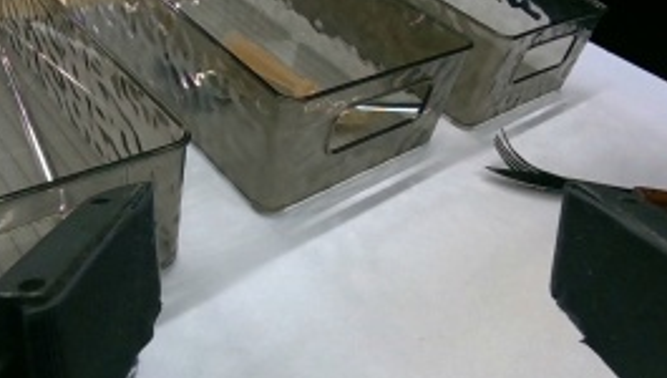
is the spot at (565, 28) more distant from the lens than the spot at (192, 54)
(yes/no)
yes
distance camera the spot at (28, 56)
Approximately 329 millimetres.
Looking at this photo, is the spot at (638, 149) or the spot at (414, 64) farther from where the picture was taken?
I'd go with the spot at (638, 149).
Is the spot at (409, 197) nearer to the camera than the spot at (419, 341), or the other way round?
I'd say the spot at (419, 341).
What is the direct line distance between the spot at (28, 56) and the spot at (414, 64)?
Roughly 235 millimetres in a straight line.
